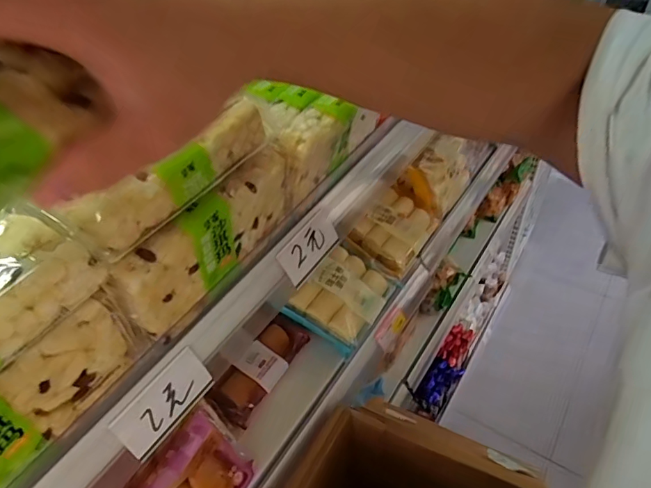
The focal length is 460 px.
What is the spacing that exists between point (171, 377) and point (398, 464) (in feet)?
1.30

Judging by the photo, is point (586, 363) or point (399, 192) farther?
point (586, 363)

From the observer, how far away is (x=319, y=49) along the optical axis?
235 millimetres

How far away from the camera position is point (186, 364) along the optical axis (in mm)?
320

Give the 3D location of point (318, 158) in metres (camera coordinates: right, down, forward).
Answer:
(-0.006, -0.072, 0.388)

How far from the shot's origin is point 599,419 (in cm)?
150.5

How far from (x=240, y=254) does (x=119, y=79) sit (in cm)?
18.4

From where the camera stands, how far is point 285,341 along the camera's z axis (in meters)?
0.62

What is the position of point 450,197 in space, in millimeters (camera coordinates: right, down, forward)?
(220, -82, 832)

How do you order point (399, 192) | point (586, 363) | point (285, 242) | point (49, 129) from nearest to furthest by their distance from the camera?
point (49, 129) → point (285, 242) → point (399, 192) → point (586, 363)

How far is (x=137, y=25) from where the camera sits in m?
0.17

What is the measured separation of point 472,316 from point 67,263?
1.46m

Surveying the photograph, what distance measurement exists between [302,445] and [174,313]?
33.7 centimetres

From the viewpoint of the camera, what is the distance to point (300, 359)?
2.039 ft

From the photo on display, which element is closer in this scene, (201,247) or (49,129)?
(49,129)

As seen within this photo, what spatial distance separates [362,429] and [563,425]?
1243mm

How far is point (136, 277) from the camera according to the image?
26.3 cm

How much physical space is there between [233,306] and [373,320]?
1.077 ft

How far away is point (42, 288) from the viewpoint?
0.21 meters

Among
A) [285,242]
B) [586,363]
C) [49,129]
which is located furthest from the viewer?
[586,363]

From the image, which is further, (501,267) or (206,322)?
(501,267)

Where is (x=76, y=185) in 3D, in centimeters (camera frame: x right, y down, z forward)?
(-10.2, -2.4, 18.5)

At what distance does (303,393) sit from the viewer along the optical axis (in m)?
0.60
